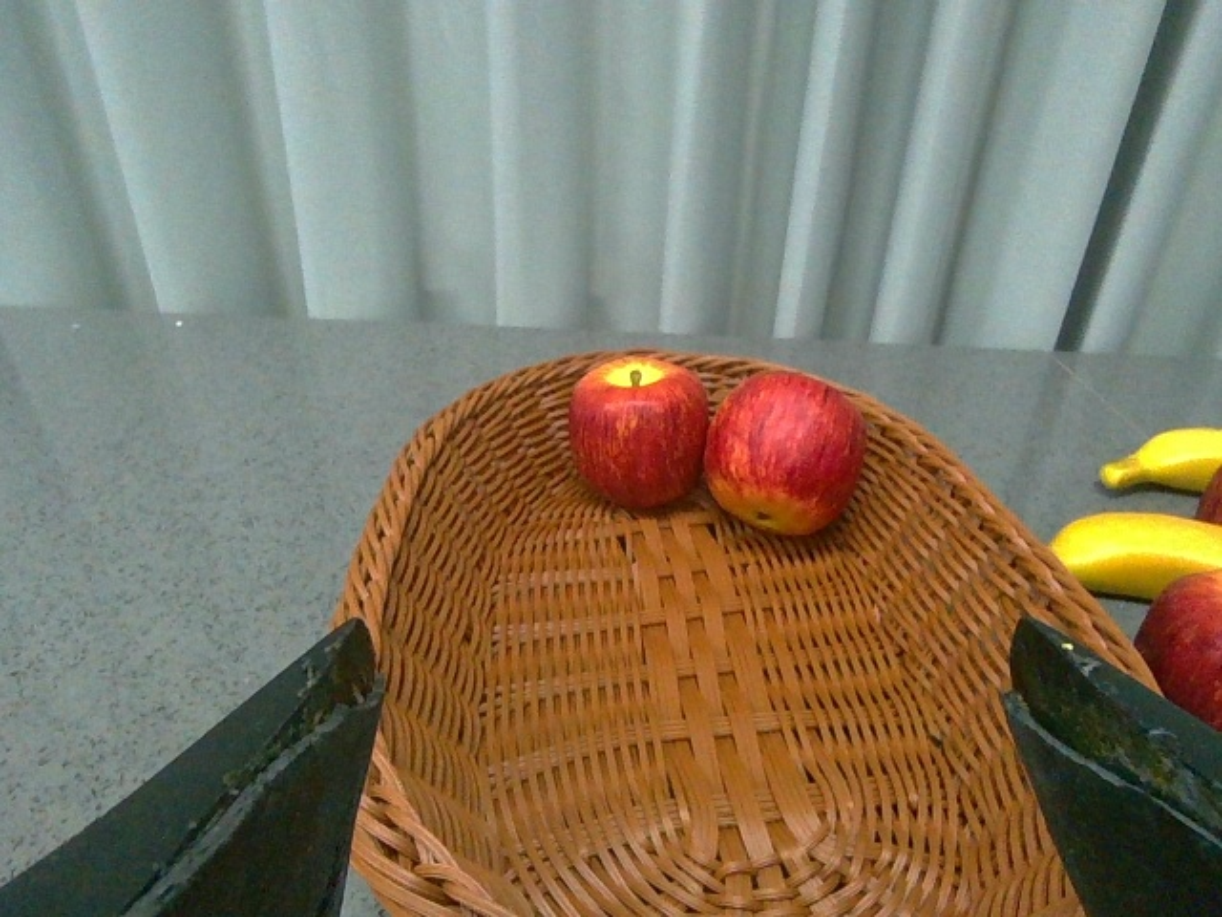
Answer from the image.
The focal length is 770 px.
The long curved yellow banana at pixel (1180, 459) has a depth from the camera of 0.432 m.
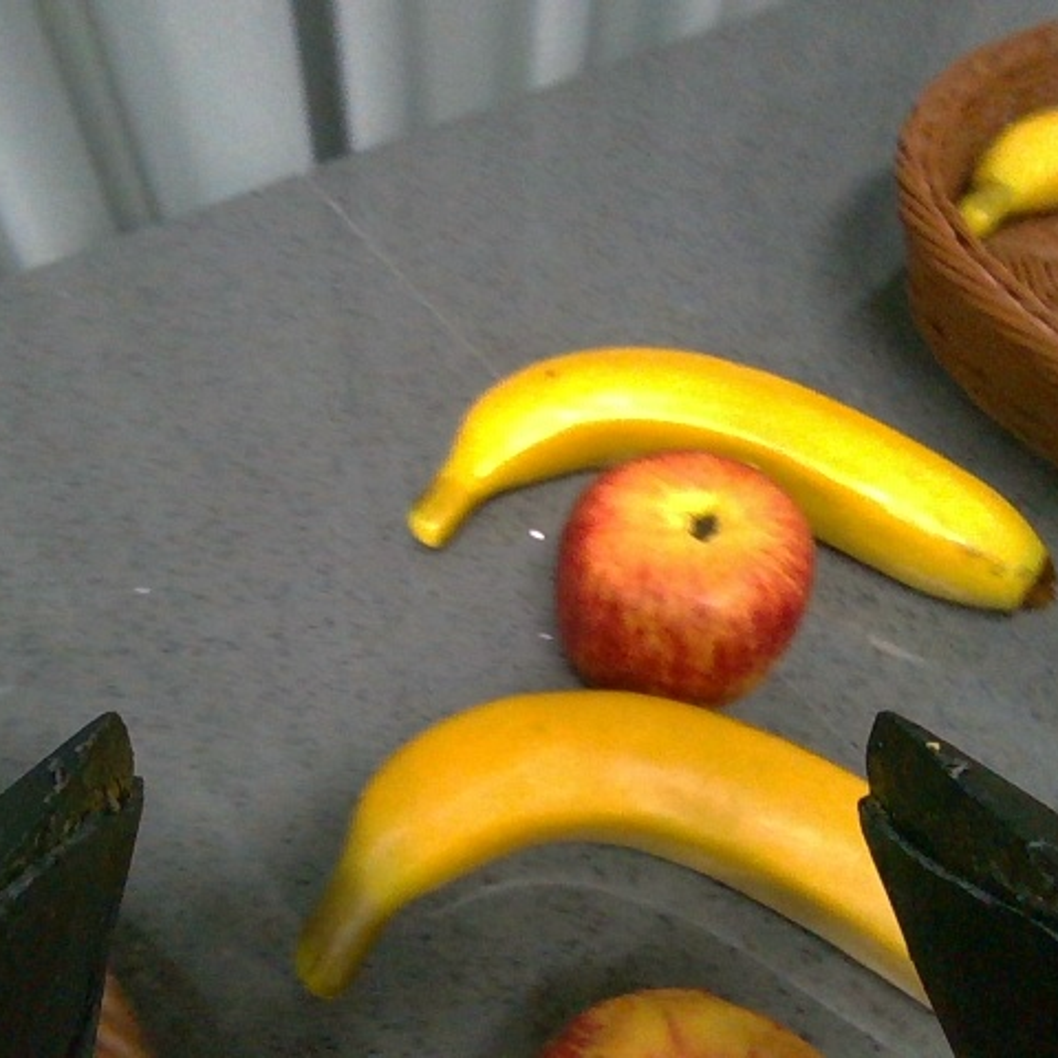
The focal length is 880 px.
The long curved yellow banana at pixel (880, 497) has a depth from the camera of 0.265 m.
